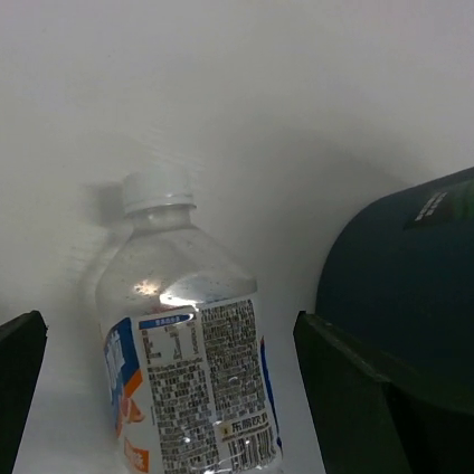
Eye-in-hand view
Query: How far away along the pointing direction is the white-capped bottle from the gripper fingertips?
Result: 1.4 cm
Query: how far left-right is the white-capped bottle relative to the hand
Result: 0.3 cm to the right
